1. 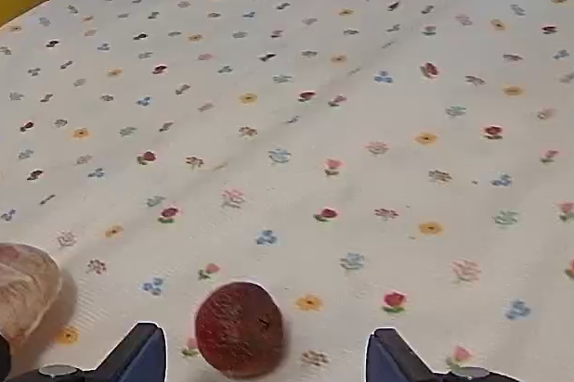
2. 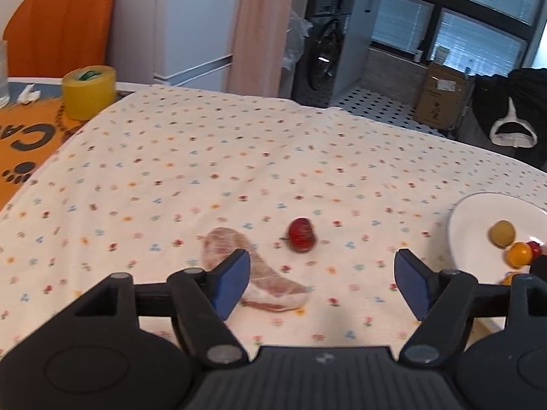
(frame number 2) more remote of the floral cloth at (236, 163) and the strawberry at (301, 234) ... floral cloth
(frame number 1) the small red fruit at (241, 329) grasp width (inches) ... 1.0
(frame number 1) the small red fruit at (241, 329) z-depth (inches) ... 7.3
